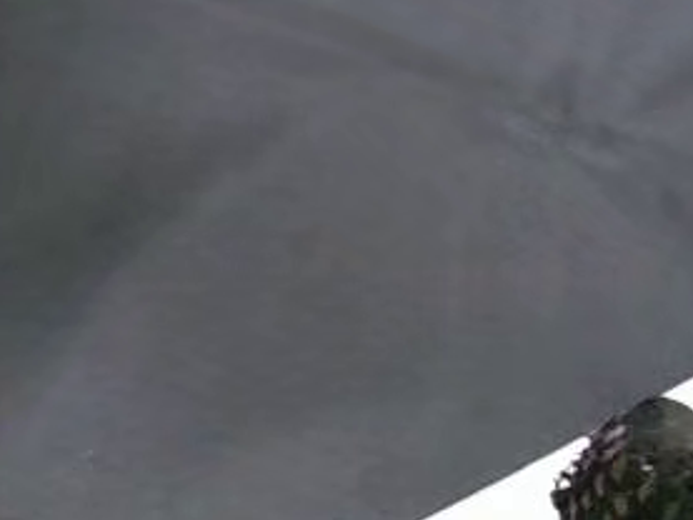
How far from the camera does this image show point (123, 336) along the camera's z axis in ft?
0.460

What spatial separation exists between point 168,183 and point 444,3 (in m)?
0.064

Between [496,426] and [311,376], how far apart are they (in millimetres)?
26

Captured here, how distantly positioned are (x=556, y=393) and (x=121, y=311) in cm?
6.2

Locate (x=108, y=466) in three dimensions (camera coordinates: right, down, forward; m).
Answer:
(-0.031, 0.027, 0.127)

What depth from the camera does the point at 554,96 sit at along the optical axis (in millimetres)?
183

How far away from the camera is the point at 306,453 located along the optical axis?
0.136m

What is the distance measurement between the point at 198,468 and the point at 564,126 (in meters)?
0.088

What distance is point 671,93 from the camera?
7.47 inches

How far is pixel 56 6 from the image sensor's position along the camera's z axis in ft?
0.561

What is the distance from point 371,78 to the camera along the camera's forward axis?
17.7cm

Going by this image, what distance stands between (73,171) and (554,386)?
0.077m

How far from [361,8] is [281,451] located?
0.086m

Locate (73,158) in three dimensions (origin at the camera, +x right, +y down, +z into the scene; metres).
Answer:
(-0.042, -0.016, 0.155)

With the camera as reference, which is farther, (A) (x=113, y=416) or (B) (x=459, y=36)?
(B) (x=459, y=36)

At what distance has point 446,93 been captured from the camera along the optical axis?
0.178 meters

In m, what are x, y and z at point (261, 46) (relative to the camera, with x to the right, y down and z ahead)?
(-0.015, -0.035, 0.176)

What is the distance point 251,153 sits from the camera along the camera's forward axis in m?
0.163

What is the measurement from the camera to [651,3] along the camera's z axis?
0.202 metres
